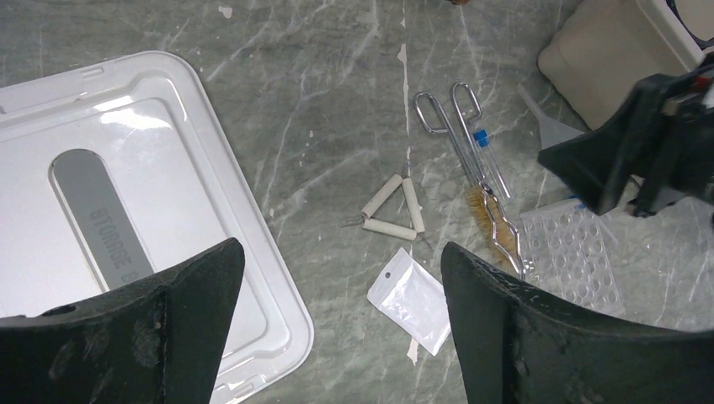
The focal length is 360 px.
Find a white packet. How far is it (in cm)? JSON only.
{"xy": [405, 294], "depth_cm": 34.8}
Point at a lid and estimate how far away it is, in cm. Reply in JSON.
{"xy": [114, 143], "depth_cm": 28.0}
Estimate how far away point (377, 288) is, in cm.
33.8
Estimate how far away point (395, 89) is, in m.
0.377
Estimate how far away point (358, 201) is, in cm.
35.1
